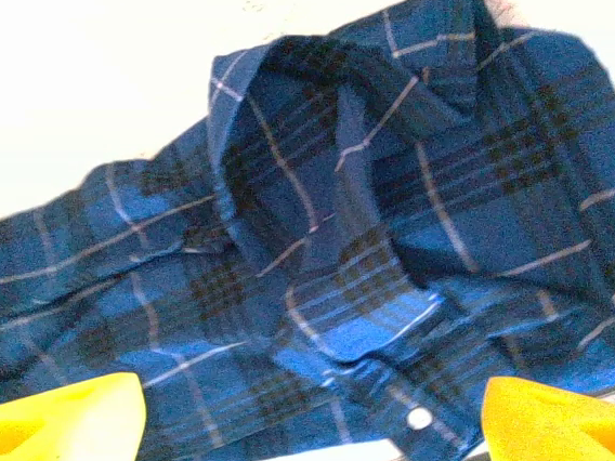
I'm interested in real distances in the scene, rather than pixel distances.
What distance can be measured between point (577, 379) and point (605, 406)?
0.673 feet

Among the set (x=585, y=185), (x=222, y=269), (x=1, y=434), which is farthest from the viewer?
(x=222, y=269)

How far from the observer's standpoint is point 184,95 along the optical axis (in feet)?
1.185

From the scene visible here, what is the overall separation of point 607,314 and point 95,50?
45.4 centimetres

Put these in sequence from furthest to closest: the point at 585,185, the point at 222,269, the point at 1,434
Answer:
the point at 222,269
the point at 585,185
the point at 1,434

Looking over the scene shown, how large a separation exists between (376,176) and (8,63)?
41.5 cm

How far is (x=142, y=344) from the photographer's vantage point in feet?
1.110

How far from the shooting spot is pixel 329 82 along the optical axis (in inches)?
10.46

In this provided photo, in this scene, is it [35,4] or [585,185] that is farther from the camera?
[35,4]

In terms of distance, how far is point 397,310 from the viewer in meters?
0.234

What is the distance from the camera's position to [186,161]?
0.334 metres

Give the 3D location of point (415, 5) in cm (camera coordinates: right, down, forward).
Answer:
(6.8, -14.3, 26.9)

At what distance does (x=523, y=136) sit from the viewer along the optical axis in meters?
0.235

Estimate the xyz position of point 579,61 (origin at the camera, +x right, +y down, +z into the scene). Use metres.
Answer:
(0.144, -0.090, 0.223)

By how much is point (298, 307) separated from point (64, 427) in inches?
7.27

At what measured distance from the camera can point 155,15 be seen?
1.220 ft

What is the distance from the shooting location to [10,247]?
424 mm

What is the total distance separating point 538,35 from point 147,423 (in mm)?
394

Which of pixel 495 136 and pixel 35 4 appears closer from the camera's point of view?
pixel 495 136

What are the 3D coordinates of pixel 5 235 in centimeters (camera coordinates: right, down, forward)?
(-30.4, 0.5, 42.7)

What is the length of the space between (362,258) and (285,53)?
0.129 meters

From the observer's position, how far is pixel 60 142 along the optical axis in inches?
16.42

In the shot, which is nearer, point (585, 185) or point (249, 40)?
point (585, 185)
